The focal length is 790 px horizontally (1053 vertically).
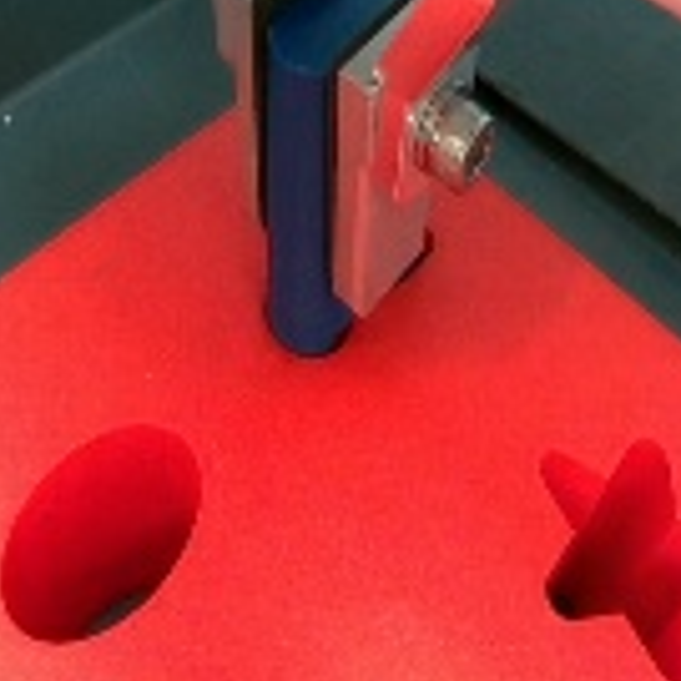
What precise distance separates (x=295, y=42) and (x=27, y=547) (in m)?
0.079

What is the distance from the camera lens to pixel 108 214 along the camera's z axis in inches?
6.65

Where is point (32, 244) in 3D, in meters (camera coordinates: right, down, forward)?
(-0.089, -0.021, 0.223)

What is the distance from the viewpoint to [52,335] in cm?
15.0

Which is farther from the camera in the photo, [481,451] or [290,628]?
[481,451]

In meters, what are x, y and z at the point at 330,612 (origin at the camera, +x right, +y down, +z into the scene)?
(-0.002, 0.034, 0.130)

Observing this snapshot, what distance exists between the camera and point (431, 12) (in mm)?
109

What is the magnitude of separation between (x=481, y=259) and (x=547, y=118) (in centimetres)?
11.3

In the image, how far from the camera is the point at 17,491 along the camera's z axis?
0.133 metres

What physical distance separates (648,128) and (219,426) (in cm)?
17.7

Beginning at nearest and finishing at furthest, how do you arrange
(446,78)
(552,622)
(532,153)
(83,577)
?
(446,78) < (552,622) < (83,577) < (532,153)

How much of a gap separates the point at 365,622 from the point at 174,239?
76 millimetres

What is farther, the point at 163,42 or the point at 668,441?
the point at 163,42

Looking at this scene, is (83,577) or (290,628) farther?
(83,577)

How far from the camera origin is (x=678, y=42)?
25.7cm

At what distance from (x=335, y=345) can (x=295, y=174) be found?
3.6 centimetres

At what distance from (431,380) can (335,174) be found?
4.3 centimetres

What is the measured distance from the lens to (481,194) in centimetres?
18.6

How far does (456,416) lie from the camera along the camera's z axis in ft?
0.507

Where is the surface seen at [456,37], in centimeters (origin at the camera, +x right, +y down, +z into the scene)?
(1.5, -3.0, 10.8)

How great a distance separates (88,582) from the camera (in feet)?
0.517

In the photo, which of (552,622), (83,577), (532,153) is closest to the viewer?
(552,622)

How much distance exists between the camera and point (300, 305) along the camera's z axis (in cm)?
14.5
